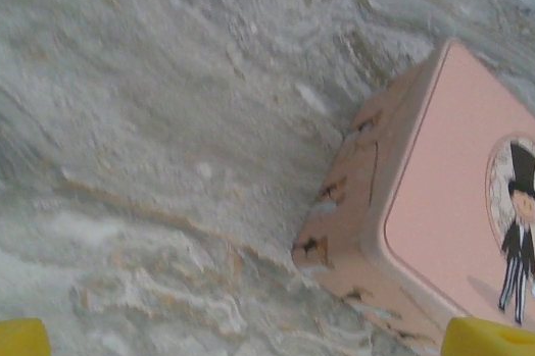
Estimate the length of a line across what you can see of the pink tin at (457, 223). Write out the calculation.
Physical span ~ 18.8 cm
Edges: (382, 326), (534, 119)
Span in pixels = sqrt((534 - 382)**2 + (326 - 119)**2) = 257 px
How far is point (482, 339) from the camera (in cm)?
7.9
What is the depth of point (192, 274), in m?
0.242
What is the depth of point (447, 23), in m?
0.433
